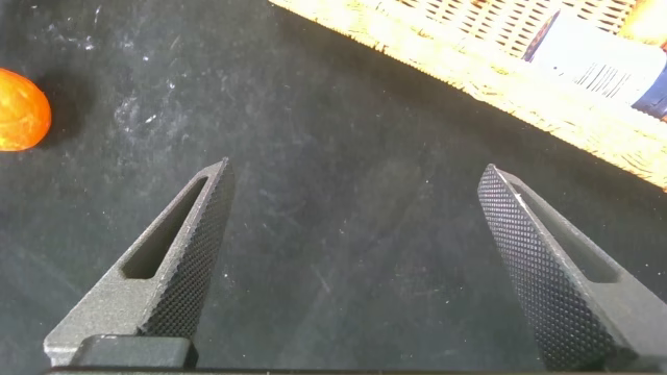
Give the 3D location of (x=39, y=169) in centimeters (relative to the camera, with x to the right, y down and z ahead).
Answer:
(-28.5, -2.1, 32.7)

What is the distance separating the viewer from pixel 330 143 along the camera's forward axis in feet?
0.913

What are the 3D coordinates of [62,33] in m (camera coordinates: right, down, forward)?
(-0.267, -0.156, 0.332)

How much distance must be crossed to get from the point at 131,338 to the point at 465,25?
28.5cm

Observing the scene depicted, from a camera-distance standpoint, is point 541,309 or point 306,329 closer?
point 541,309

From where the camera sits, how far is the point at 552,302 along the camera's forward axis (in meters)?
0.084

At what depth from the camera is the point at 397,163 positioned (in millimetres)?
268

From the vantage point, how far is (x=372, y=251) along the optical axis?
26.7 centimetres

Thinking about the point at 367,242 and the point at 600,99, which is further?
the point at 367,242

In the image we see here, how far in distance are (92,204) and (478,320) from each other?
1.151 feet

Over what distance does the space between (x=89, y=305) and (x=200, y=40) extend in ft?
0.954

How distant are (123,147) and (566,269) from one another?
347 mm

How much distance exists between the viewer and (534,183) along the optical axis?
24.8cm

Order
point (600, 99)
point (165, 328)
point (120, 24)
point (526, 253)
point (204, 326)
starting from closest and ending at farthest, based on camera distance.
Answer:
point (165, 328), point (526, 253), point (600, 99), point (204, 326), point (120, 24)

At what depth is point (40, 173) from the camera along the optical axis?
32.7 cm

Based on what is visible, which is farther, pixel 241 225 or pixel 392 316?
pixel 241 225

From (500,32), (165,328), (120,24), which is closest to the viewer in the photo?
(165,328)

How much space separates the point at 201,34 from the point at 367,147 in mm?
184

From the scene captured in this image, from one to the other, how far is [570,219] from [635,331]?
210 millimetres

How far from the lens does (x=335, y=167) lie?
0.907 feet

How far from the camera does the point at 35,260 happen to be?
12.66 inches

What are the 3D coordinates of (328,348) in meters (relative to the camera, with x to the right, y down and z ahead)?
(-0.002, 0.126, 0.270)

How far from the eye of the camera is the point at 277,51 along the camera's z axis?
0.291 m
